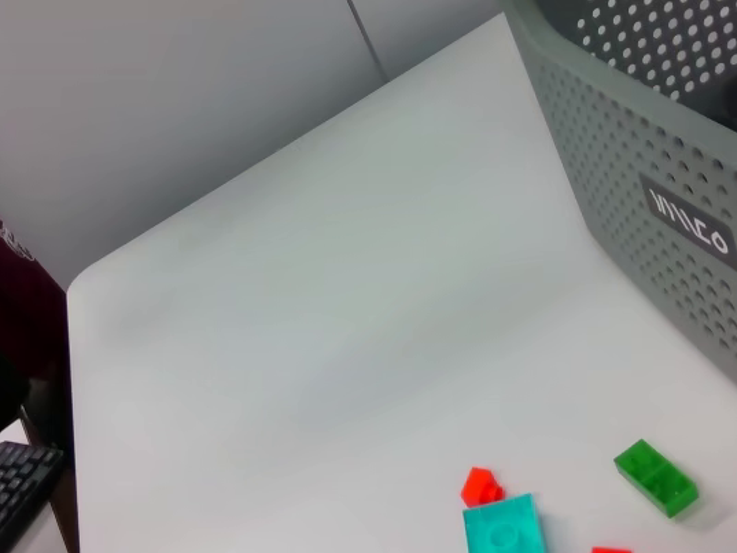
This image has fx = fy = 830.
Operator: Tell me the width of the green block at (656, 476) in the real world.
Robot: About 2 cm.
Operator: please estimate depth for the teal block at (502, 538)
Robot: About 35 cm.
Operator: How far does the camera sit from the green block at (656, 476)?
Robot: About 34 cm.
